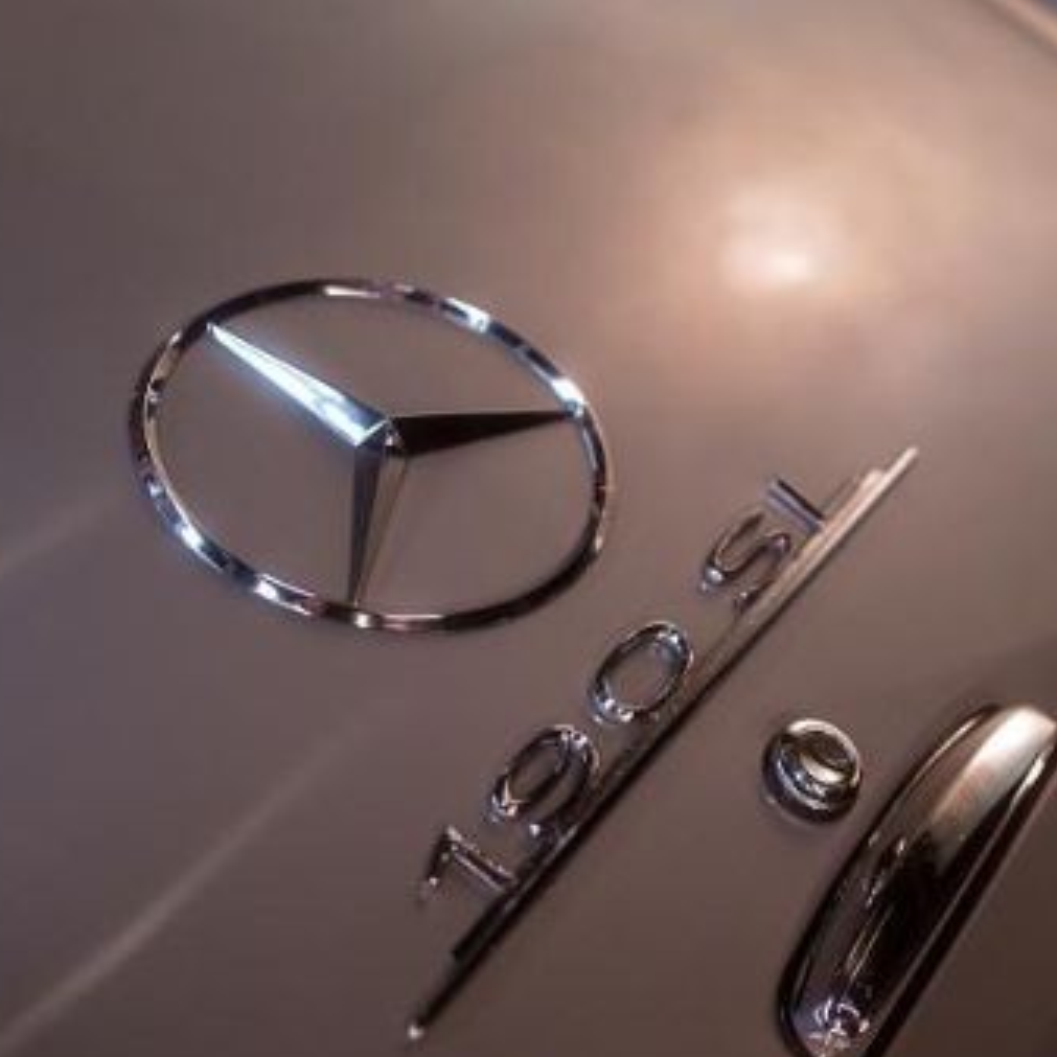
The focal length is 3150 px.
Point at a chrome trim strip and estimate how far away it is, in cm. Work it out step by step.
Pixel: (638, 741)
Edge pixels: (406, 1036), (901, 453)
Size in the image = √((901 - 406)² + (1036 - 453)²) = 765 px
Physical size ≈ 18.8 cm
Distance = focal length × physical size / size in the image = 3150 × 18.8 / 765 = 77.4 cm
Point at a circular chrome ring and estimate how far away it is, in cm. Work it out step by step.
Pixel: (324, 600)
Edge pixels: (130, 424), (606, 493)
Size in the image = √((606 - 130)² + (493 - 424)²) = 481 px
Physical size ≈ 11.6 cm
Distance = focal length × physical size / size in the image = 3150 × 11.6 / 481 = 76.0 cm
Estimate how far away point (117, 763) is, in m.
0.72
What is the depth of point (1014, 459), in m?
0.89
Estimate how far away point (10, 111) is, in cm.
80.9
